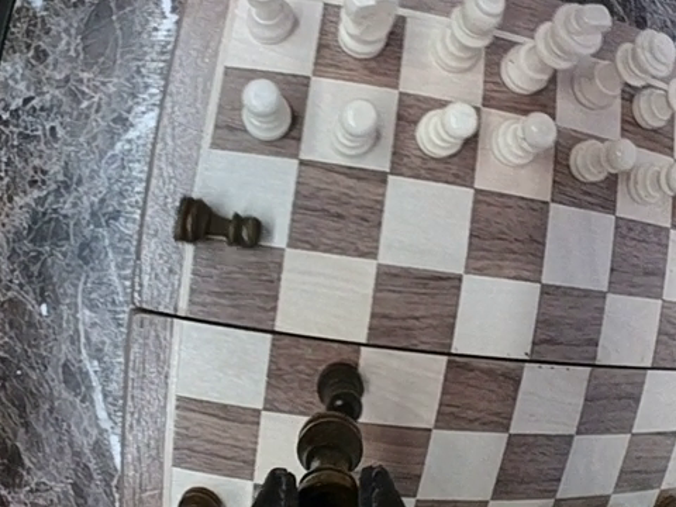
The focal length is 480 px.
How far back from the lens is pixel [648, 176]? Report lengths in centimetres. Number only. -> 15.6
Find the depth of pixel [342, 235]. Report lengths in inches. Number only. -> 6.3
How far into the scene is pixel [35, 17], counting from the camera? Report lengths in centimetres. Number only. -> 17.3
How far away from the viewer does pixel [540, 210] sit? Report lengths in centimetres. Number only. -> 16.4
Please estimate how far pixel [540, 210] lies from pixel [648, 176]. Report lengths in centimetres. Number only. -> 4.7
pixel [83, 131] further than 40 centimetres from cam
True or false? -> false
